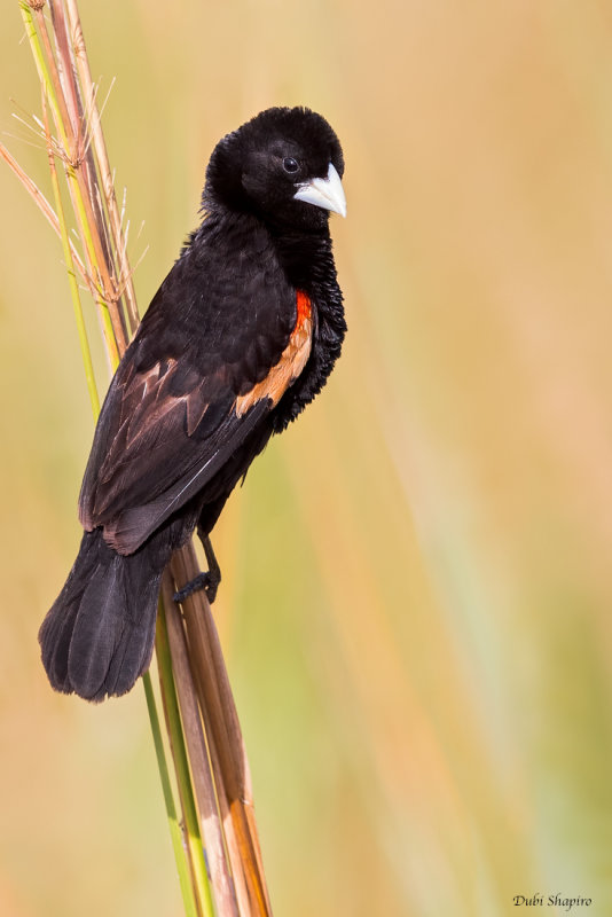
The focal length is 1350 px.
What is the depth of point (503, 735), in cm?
42.4
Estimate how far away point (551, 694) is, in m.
0.423
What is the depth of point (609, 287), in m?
0.447
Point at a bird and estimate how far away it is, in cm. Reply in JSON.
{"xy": [204, 391], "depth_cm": 35.1}
